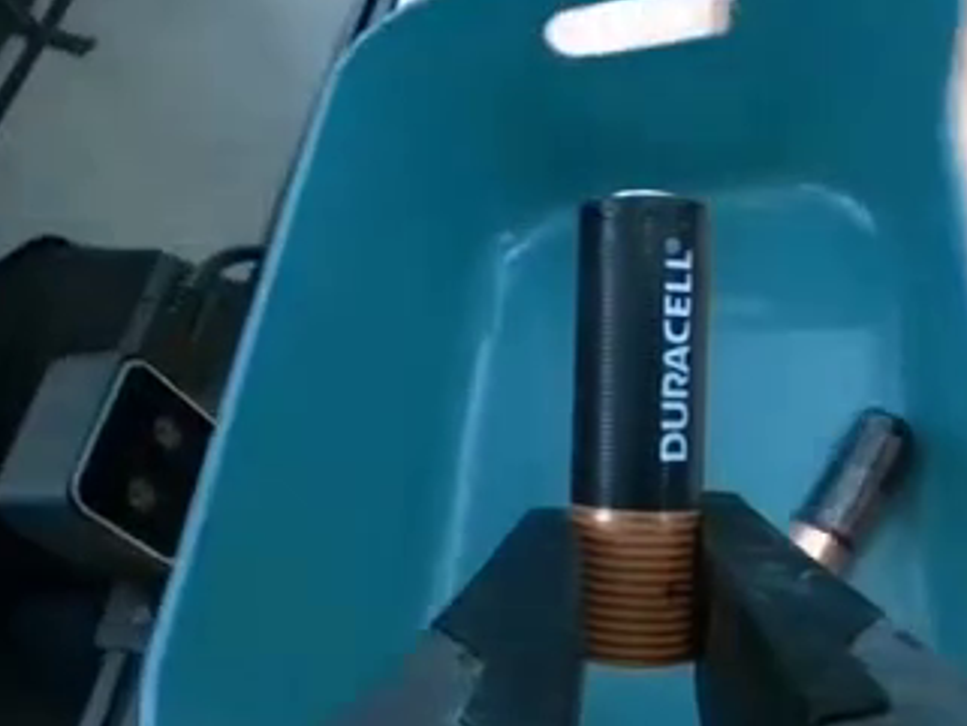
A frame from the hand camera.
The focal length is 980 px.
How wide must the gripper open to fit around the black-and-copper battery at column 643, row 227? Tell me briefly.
Looks like 0.013 m.
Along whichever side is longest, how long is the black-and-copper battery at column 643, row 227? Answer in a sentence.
It's about 0.047 m long.
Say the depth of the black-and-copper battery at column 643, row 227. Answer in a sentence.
I'd say 0.099 m.
